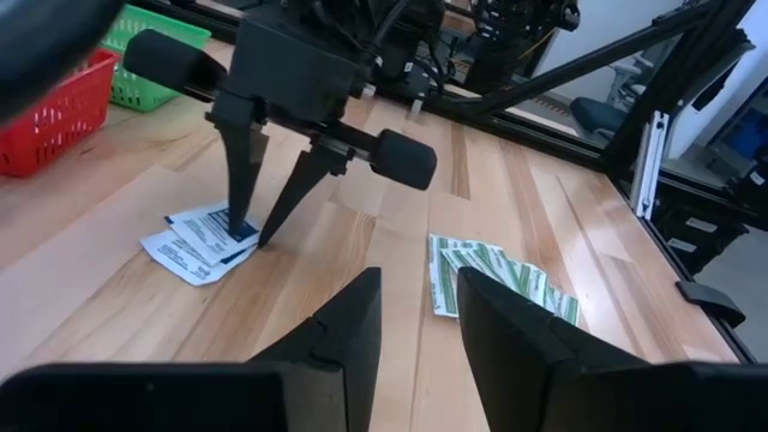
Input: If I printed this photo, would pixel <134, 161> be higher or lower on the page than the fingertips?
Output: higher
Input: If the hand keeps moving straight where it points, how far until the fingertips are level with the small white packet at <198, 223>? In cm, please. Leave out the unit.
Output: 14.4
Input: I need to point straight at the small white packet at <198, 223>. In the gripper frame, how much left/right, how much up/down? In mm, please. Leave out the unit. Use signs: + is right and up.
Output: (-136, -35)
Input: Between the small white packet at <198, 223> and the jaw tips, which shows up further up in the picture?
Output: the small white packet at <198, 223>
